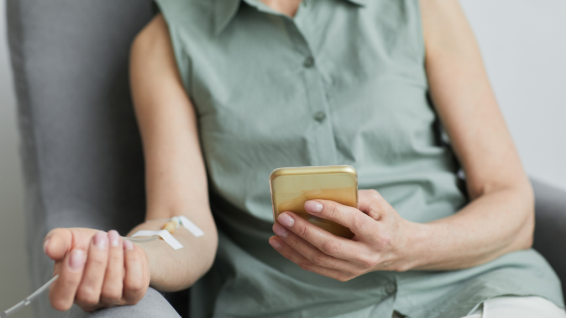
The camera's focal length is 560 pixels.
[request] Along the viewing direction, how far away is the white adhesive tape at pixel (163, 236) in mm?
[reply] 538 mm.
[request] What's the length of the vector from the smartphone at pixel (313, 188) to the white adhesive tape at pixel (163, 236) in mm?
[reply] 171 mm.
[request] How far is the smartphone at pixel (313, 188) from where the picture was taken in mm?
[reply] 451 mm.
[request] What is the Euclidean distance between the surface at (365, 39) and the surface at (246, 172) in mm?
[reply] 202 mm.
